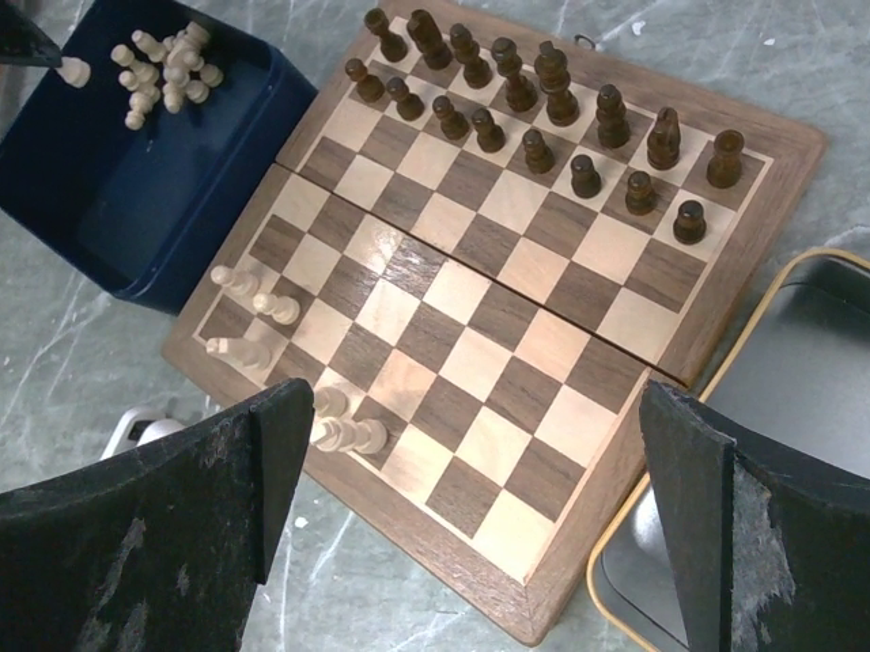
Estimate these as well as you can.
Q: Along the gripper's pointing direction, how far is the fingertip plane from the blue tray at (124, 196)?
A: 0.277 m.
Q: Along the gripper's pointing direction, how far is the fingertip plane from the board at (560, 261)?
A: 0.143 m.
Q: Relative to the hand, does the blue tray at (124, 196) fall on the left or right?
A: Pretty sure it's left.
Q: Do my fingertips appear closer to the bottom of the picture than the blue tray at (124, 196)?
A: Yes.
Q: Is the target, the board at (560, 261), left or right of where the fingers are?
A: Should be right.
